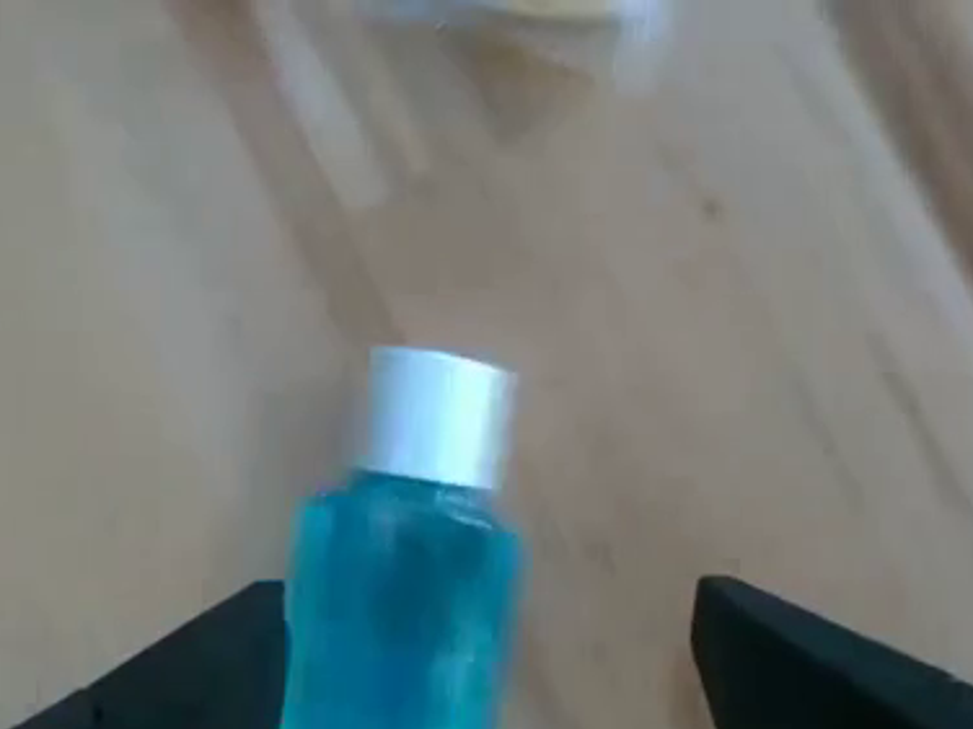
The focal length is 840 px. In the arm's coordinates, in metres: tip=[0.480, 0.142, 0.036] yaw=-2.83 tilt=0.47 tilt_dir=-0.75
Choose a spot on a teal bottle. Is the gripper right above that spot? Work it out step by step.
Teal bottle: pixel (404, 546)
Spot straight below the gripper: (539, 581)
Gap right in the picture ~ -0.019 m
Gap up in the picture ~ 0.007 m
Picture right, in the arm's axes = (cos(yaw), sin(yaw)) = (cos(-2.83), sin(-2.83)) = (-0.952, -0.307)
Picture up, in the arm's axes = (-sin(yaw), cos(yaw)) = (0.307, -0.952)
Move = gap right * picture right + gap up * picture up = -0.019 * (-0.952, -0.307) + 0.007 * (0.307, -0.952) = (0.020, -0.001) m
Goal = tip + move = (0.480, 0.142) + (0.020, -0.001) = (0.500, 0.141) m
Distance to move = sqrt(0.020**2 + (-0.001)**2) = 0.02002 m
Lined up (within 0.02 m)? 0.02002 >= 0.02, so no
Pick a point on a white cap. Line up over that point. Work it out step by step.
White cap: pixel (441, 396)
Spot straight below the gripper: (539, 581)
Gap right in the picture ~ -0.013 m
Gap up in the picture ~ 0.031 m
Picture right, in the arm's axes = (cos(yaw), sin(yaw)) = (cos(-2.83), sin(-2.83)) = (-0.952, -0.307)
Picture up, in the arm's axes = (-sin(yaw), cos(yaw)) = (0.307, -0.952)
Move = gap right * picture right + gap up * picture up = -0.013 * (-0.952, -0.307) + 0.031 * (0.307, -0.952) = (0.022, -0.026) m
Goal = tip + move = (0.480, 0.142) + (0.022, -0.026) = (0.502, 0.116) m
Distance to move = sqrt(0.022**2 + (-0.026)**2) = 0.034 m
Lined up already (within 0.02 m)? 0.034 >= 0.02, so no
